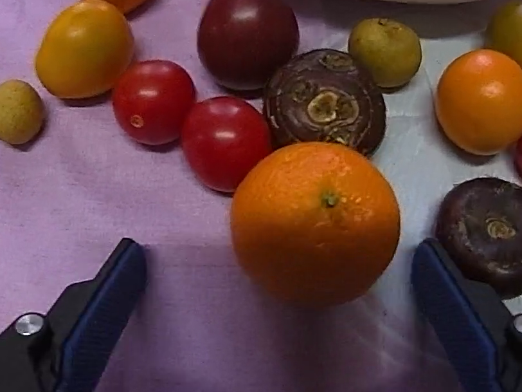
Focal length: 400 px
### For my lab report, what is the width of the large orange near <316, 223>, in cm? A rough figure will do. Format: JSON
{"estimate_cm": 4}

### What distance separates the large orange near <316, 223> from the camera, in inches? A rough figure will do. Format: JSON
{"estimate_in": 3}

